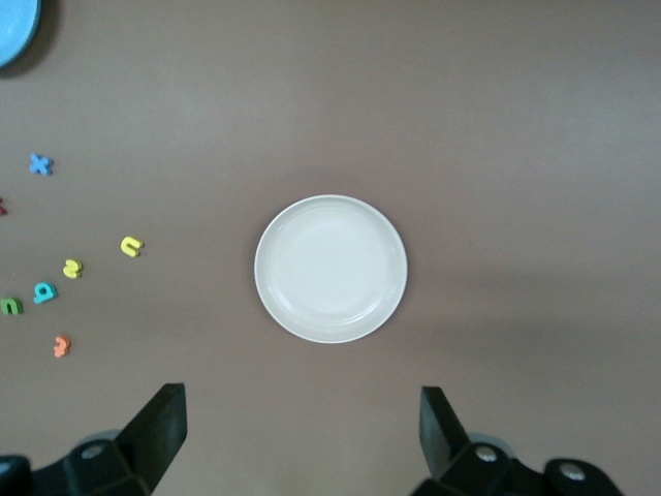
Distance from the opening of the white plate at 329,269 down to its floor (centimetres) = 1.7
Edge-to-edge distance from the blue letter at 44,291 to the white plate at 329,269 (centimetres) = 29.5
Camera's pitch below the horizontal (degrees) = 79
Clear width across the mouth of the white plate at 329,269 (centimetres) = 18.8
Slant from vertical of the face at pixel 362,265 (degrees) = 88
